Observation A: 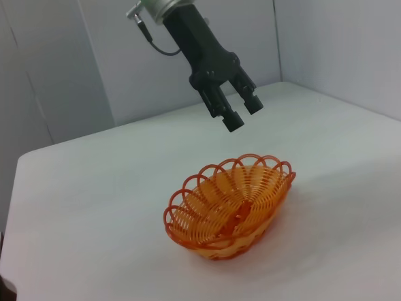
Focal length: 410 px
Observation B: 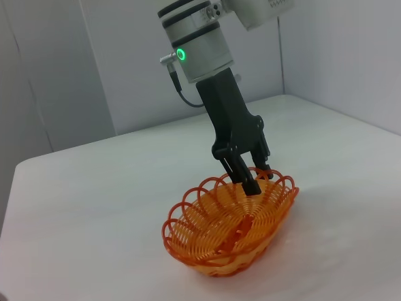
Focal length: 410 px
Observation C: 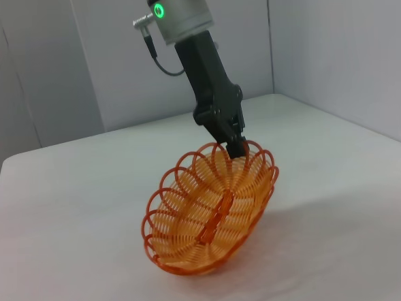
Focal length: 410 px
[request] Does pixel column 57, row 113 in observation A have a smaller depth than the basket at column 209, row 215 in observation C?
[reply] no
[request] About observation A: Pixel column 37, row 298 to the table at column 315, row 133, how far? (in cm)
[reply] 45.2
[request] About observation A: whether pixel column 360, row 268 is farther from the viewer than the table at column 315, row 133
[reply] no
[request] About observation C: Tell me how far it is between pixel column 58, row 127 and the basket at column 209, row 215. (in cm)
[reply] 75.9
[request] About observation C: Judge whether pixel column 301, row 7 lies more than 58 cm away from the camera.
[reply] yes
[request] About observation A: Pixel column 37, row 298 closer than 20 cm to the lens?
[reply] no
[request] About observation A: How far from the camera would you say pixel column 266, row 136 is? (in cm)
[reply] 67.7
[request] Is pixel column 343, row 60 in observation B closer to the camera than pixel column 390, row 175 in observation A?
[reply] no
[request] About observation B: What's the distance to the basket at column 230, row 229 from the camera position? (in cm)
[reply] 45.7
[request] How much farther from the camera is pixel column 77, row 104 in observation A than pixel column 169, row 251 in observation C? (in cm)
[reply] 68.5
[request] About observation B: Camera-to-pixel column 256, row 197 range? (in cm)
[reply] 48.1
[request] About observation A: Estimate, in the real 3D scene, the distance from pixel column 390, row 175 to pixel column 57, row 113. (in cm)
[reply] 86.4
